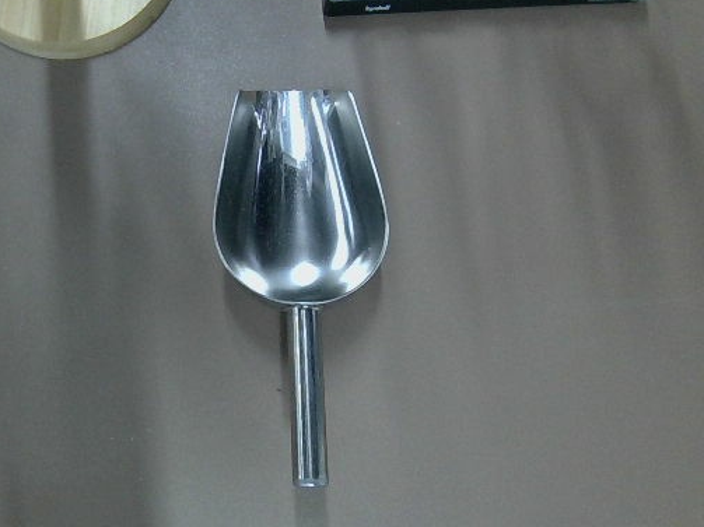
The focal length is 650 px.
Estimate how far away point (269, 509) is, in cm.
38.1
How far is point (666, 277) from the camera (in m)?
0.402
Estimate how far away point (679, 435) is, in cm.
39.2
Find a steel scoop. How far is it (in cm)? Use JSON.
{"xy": [300, 229], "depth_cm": 36.8}
